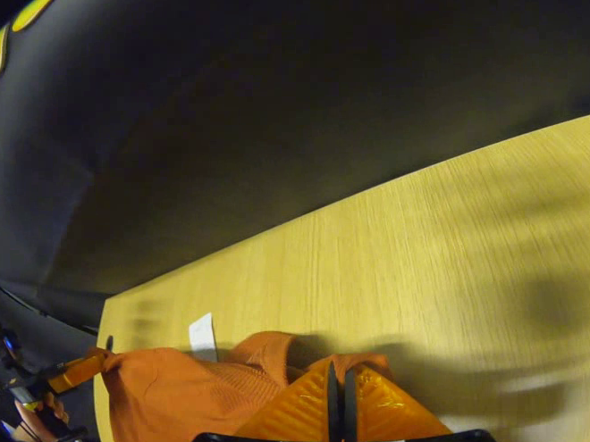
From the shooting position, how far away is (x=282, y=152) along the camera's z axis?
0.219m

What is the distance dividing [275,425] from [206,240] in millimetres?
277

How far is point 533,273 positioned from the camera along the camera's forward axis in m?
0.134

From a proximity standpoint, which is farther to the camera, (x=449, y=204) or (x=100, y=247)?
(x=100, y=247)

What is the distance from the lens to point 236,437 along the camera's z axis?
2.44 inches

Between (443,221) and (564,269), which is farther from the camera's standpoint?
(443,221)

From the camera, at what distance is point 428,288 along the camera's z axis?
17.7 cm

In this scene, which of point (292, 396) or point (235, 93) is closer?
point (292, 396)

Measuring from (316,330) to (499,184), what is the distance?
0.654 feet

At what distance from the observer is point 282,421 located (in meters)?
0.080

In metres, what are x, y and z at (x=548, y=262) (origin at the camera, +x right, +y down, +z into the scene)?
(0.161, 0.028, 0.130)

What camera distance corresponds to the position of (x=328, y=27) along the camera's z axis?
13.1cm

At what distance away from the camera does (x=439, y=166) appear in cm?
23.0

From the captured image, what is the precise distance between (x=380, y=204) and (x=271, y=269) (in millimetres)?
128

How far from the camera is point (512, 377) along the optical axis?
0.348 ft

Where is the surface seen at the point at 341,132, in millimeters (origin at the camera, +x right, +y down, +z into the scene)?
(33, -75, 203)

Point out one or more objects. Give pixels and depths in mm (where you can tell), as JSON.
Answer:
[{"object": "garment", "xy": [170, 397]}, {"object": "table", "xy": [482, 267], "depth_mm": 161}]

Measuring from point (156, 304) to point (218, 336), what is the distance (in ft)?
0.615
